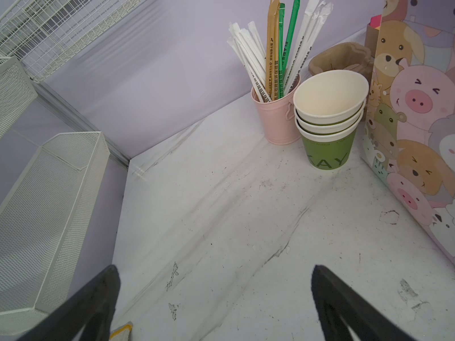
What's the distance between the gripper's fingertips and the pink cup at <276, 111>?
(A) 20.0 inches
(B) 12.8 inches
B

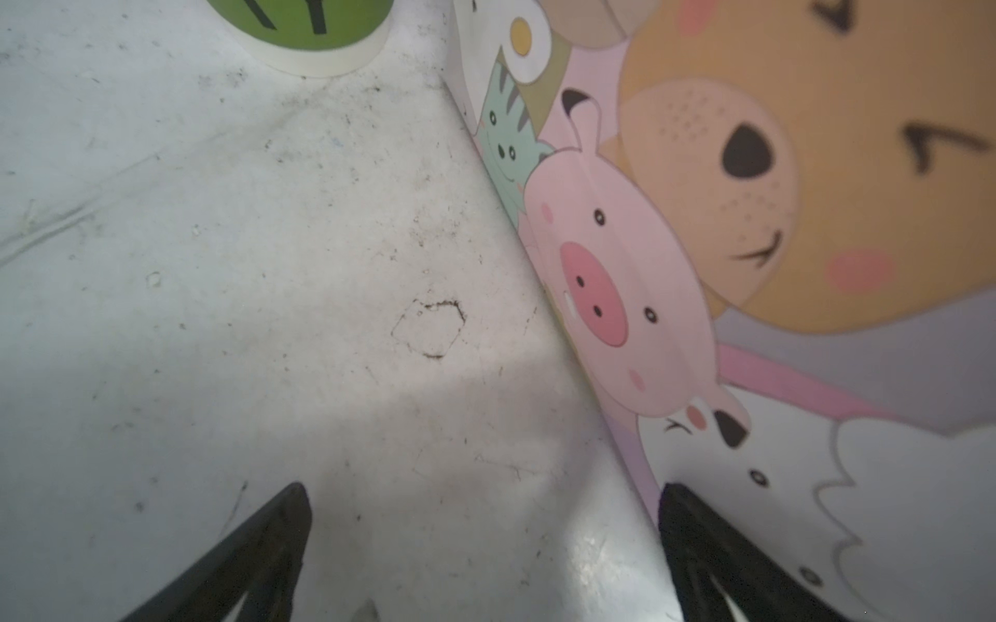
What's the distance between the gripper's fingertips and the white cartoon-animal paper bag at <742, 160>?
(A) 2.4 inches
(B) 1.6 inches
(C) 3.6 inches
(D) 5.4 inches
C

